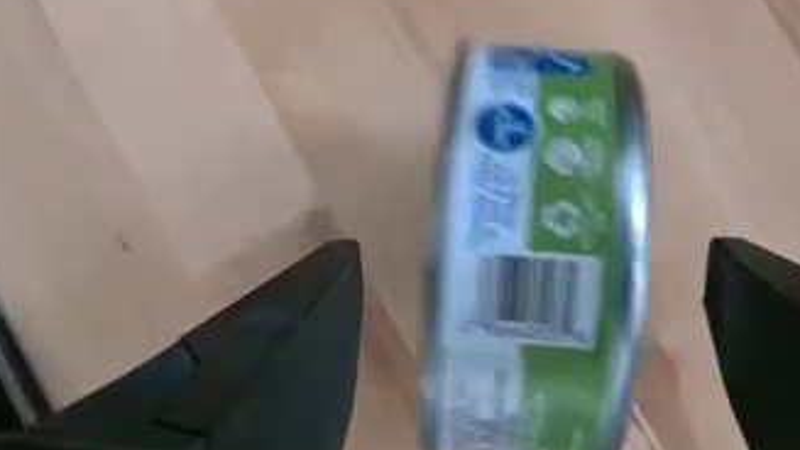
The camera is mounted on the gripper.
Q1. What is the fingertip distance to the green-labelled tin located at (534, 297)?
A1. 1.4 cm.

